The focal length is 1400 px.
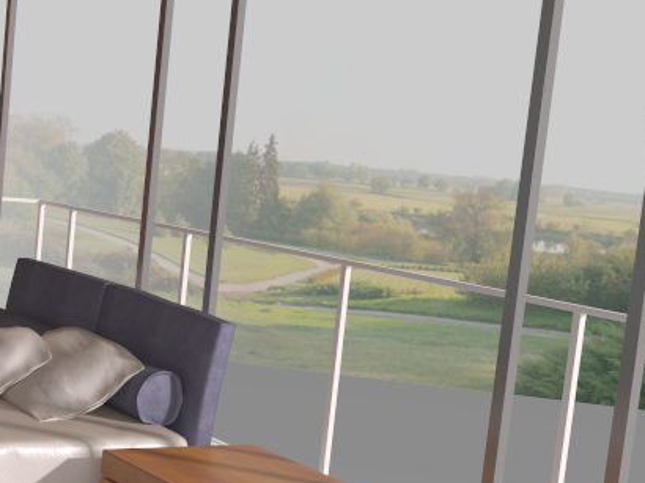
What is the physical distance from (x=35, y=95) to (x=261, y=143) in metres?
4.21

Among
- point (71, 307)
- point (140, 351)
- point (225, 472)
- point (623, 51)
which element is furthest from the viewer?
point (623, 51)

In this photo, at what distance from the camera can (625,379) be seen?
12.6 ft

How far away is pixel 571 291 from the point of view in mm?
24699

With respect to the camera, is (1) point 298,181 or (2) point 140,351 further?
(1) point 298,181

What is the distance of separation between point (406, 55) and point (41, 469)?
20.9 meters

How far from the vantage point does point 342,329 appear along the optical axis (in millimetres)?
6073

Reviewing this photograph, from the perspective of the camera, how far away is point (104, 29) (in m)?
24.9

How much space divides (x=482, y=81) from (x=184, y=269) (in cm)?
1802

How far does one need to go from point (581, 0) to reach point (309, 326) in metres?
7.17

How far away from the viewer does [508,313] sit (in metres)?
4.16

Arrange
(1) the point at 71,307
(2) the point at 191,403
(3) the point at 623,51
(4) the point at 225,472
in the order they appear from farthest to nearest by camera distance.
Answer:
(3) the point at 623,51 → (1) the point at 71,307 → (2) the point at 191,403 → (4) the point at 225,472

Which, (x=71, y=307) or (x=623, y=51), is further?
(x=623, y=51)

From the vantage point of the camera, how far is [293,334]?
2500cm

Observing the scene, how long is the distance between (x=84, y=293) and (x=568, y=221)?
1990 cm

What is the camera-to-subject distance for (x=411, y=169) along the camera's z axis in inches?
974

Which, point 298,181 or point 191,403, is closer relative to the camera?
point 191,403

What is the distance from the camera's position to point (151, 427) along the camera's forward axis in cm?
461

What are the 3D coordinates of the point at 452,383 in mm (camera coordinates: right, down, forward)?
(2263, 2500, 24898)

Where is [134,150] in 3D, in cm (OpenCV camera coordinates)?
(-337, -164, 2499)

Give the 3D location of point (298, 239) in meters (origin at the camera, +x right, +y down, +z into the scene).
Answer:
(-0.44, -0.02, 24.90)

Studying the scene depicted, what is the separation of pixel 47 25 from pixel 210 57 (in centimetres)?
300

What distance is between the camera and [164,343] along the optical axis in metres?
4.88
